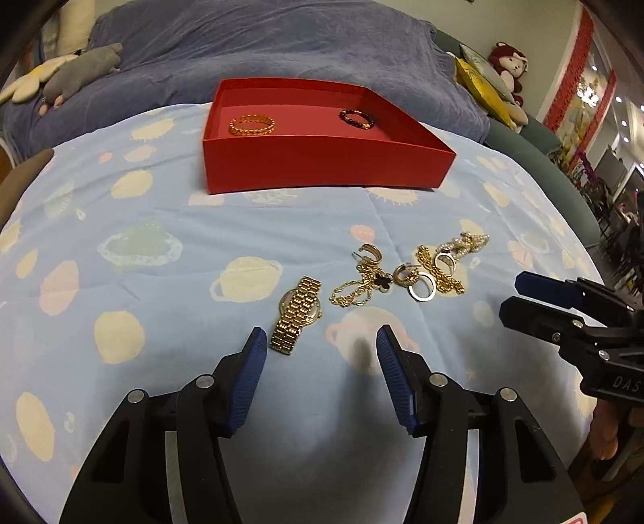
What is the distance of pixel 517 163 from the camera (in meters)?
0.787

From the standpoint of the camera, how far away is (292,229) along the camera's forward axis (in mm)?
174

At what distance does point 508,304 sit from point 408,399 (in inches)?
3.49

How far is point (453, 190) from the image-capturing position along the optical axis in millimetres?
273

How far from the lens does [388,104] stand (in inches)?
11.61

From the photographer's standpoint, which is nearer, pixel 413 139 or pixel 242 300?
pixel 242 300

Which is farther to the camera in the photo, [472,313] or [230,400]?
[472,313]

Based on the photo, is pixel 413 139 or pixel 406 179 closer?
pixel 406 179

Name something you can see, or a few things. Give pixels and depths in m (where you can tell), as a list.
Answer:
- red tray (322, 157): 0.185 m
- dark bead bracelet (356, 119)
- gold bracelet (252, 125)
- gold watch (298, 315): 0.132 m
- blue planet-print cloth (141, 250): 0.136 m

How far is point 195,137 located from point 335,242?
21.5 centimetres

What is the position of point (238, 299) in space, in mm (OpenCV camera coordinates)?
(-48, 16, 134)

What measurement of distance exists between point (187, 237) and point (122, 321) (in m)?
0.072

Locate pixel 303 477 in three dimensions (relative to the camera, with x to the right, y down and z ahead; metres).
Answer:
(-0.009, 0.095, 0.085)

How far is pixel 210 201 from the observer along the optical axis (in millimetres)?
175

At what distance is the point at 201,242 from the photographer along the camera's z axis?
0.151m

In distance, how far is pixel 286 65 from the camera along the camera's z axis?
2.005 feet

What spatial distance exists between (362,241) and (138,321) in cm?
15.9

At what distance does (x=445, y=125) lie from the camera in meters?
0.853
